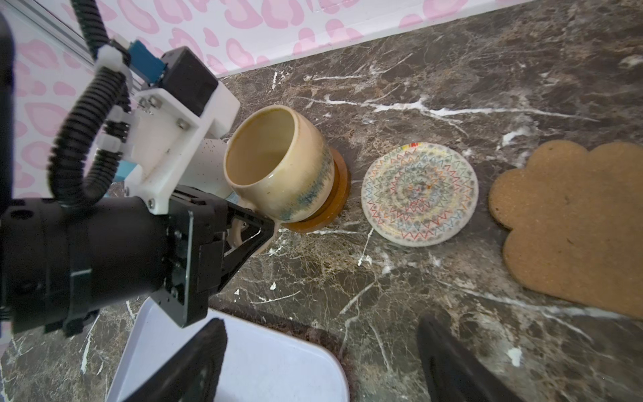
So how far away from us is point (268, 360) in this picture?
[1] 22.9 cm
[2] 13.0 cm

[1]

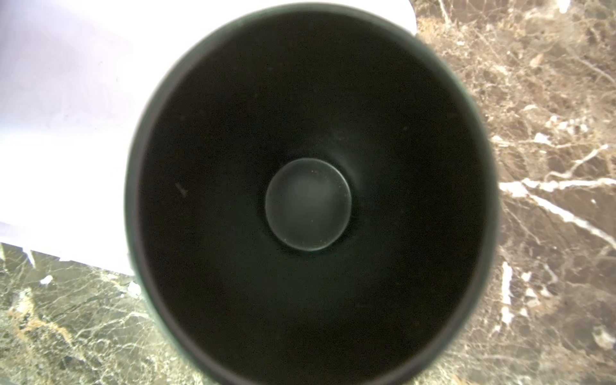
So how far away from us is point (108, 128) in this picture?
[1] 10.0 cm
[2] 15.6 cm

[2]

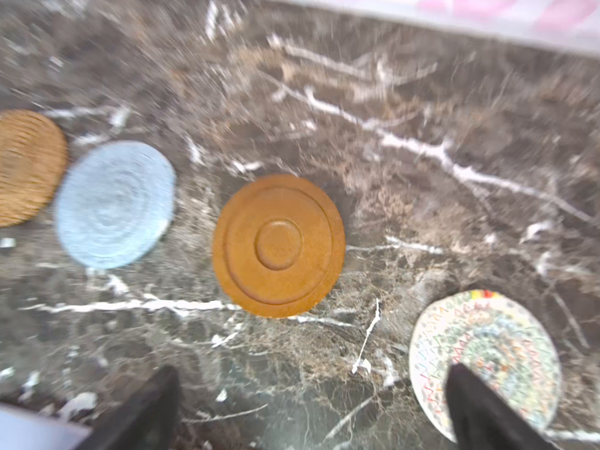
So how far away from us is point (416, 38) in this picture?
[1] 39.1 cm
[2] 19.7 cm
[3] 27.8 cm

[3]

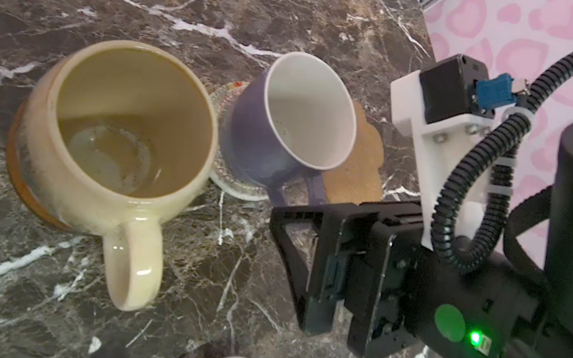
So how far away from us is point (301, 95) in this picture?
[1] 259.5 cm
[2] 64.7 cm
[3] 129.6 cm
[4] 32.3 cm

[4]

